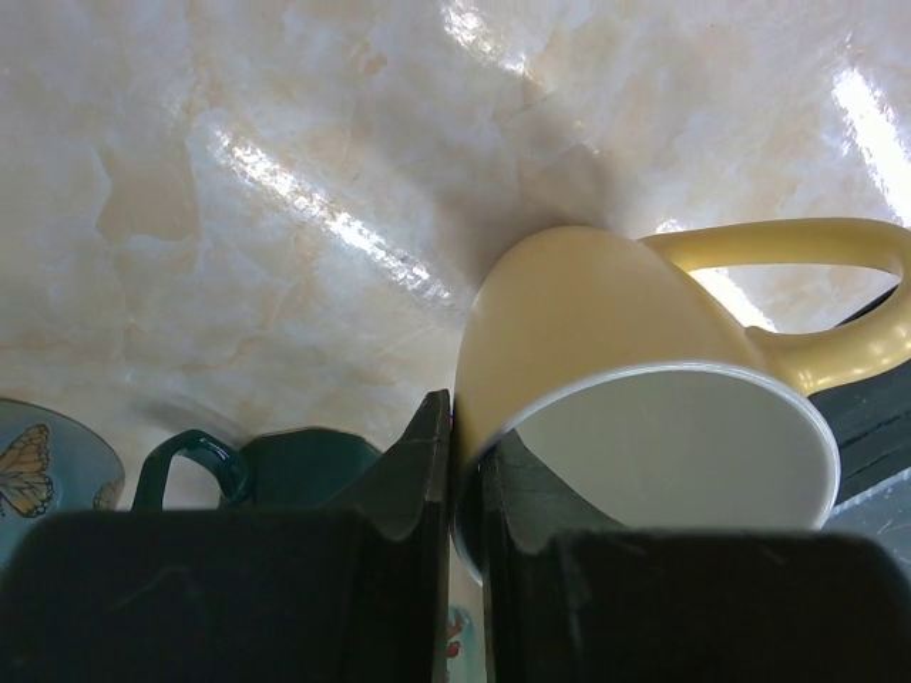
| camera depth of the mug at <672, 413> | 15 cm |
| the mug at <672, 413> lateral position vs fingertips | 6 cm to the right |
